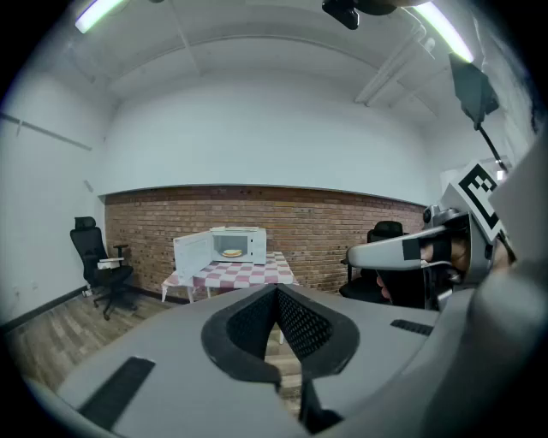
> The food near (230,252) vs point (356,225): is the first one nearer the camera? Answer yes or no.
yes
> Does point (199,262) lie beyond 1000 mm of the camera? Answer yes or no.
no
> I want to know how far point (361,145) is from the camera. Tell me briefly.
I'd estimate 1246 mm.
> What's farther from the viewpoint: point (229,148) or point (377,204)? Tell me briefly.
Point (377,204) is more distant.
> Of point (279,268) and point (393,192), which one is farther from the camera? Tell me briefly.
Farther: point (393,192)
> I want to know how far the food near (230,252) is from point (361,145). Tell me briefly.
1815 mm
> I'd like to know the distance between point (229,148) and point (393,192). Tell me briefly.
Somewhere around 2055 mm.
